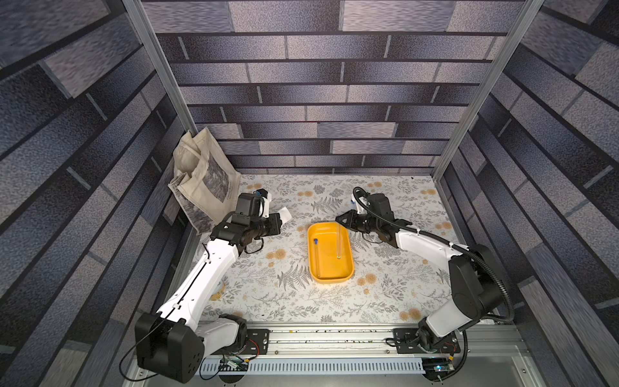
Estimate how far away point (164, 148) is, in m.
0.877
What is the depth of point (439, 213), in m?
1.083
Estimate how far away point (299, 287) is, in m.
0.868
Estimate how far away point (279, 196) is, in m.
1.148
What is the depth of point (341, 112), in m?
1.011
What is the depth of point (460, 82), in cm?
90.4
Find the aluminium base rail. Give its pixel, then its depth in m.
(306, 343), 0.767 m
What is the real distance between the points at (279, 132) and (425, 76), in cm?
63.6
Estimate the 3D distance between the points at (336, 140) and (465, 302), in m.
0.827
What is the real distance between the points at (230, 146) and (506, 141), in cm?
112.3
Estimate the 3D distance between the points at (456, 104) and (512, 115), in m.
0.225
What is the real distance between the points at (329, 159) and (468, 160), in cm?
62.7
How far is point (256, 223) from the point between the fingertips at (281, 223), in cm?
16.3
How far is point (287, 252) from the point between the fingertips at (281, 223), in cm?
20.2
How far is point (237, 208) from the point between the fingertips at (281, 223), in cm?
23.2
